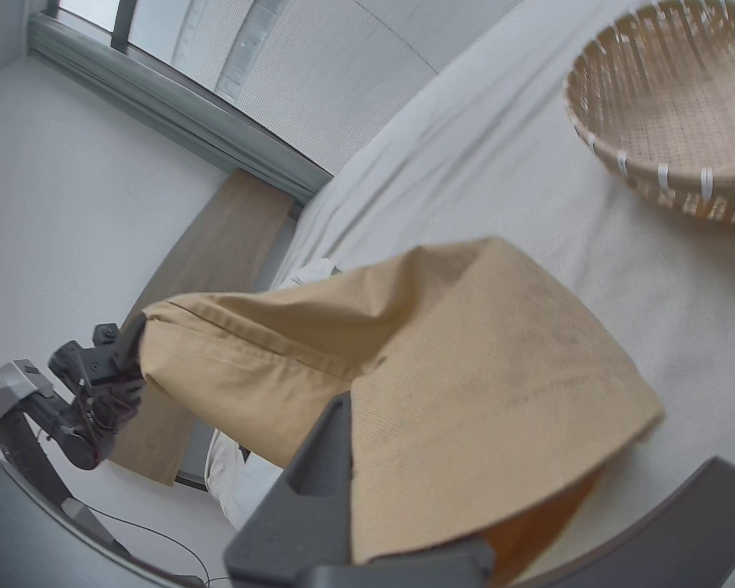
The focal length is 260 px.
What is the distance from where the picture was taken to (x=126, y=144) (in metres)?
0.920

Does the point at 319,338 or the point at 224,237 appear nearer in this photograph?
the point at 319,338

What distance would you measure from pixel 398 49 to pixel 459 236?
107.7 cm

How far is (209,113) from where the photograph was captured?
0.983m

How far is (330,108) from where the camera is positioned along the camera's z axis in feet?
3.561

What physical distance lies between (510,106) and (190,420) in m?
1.264

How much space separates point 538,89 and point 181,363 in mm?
608

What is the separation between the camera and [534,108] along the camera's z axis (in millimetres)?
305

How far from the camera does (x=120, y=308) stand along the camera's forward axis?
2.556 ft

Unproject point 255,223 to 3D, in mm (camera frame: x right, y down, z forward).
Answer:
(-583, -358, 1238)

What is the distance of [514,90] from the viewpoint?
0.357 meters

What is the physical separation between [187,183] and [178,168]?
0.389ft

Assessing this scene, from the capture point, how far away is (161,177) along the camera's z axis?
104.1 centimetres

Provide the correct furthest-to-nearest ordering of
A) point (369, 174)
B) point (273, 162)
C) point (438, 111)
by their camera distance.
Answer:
point (273, 162) > point (369, 174) > point (438, 111)

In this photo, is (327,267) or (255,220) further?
(255,220)

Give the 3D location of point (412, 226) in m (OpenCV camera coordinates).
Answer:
(0.082, -0.121, 0.457)

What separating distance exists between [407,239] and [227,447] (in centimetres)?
77.4

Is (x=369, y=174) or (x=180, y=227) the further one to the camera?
(x=180, y=227)

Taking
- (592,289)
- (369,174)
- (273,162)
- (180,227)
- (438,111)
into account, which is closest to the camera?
(592,289)

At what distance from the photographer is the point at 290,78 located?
3.184 feet

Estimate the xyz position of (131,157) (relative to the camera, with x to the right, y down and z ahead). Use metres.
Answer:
(-1.259, -0.683, 0.935)

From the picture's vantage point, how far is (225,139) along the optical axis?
110.8cm

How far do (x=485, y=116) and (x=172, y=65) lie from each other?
1684 millimetres
